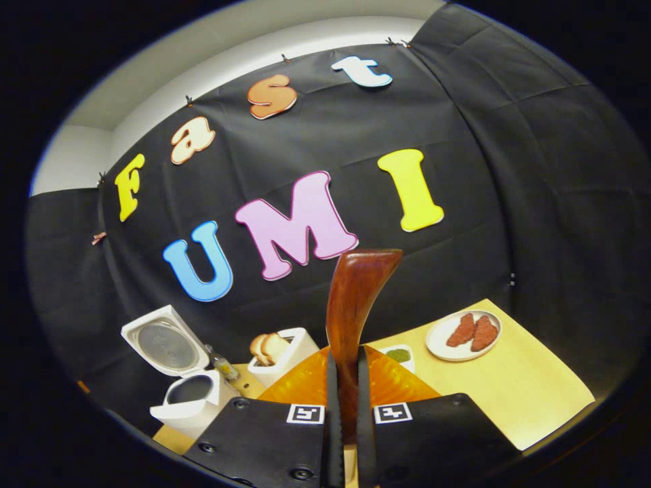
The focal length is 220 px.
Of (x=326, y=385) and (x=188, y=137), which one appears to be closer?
(x=326, y=385)

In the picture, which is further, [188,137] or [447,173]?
[188,137]

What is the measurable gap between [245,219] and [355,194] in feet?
1.268

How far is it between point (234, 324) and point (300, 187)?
0.654 metres

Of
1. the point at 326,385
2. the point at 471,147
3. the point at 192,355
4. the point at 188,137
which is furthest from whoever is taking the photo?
the point at 188,137

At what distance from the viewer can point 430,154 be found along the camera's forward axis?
0.628m

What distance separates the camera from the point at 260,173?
69.8 centimetres

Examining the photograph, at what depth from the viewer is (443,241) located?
0.653 meters

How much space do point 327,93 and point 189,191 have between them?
70.2cm

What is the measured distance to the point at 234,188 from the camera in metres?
0.715

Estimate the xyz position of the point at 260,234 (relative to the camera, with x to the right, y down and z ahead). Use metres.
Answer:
(-0.222, -0.038, 0.721)

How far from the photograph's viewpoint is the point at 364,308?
0.103 metres

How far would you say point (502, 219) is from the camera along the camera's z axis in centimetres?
61.6

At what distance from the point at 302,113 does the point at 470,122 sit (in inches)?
25.59

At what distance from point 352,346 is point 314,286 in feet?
2.055

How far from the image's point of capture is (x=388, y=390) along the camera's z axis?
0.077 metres

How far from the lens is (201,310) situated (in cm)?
78.2

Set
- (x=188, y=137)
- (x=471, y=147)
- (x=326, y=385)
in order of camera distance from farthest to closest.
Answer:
(x=188, y=137), (x=471, y=147), (x=326, y=385)

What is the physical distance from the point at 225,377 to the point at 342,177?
36.65 inches

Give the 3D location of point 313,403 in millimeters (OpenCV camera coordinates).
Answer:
(-7, 78, 70)

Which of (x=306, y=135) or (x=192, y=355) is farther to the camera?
(x=306, y=135)

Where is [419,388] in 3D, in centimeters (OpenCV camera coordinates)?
(4.3, 7.8, 7.4)

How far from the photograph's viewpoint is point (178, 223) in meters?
0.748
